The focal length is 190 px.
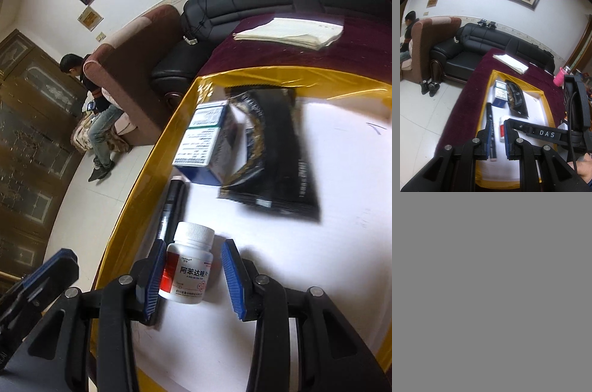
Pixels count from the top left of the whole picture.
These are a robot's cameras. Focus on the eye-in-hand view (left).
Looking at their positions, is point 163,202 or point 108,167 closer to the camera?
point 163,202

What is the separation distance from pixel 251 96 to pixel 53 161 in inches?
113.02

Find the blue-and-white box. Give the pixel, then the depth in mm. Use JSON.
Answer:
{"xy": [202, 142], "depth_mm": 151}

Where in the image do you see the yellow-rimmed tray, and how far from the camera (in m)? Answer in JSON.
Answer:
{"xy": [148, 169], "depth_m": 0.169}

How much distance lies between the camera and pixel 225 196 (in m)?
0.133

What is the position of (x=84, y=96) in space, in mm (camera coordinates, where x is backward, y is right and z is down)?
(-2200, -1718, -1541)

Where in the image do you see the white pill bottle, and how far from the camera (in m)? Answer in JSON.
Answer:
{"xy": [191, 265], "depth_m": 0.112}

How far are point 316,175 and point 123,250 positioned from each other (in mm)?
179

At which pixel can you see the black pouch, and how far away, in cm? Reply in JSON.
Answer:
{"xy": [277, 151], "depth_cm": 12.3}

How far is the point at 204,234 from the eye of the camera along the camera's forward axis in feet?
0.385

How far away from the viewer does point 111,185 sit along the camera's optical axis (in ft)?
5.302

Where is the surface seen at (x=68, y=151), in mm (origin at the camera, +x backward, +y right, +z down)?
(-2231, -1881, -670)

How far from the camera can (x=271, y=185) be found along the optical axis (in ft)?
0.395

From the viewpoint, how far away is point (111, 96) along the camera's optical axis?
101.6 centimetres

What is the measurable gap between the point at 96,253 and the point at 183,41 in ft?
6.115

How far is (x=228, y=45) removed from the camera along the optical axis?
277 millimetres

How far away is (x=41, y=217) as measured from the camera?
1.993 meters

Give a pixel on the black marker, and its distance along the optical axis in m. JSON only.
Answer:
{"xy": [171, 208], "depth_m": 0.168}

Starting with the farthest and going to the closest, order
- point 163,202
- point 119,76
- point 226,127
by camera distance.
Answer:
1. point 119,76
2. point 163,202
3. point 226,127

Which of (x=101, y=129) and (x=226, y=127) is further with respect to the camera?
(x=101, y=129)

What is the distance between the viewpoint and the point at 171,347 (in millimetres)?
121

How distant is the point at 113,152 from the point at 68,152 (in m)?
1.046
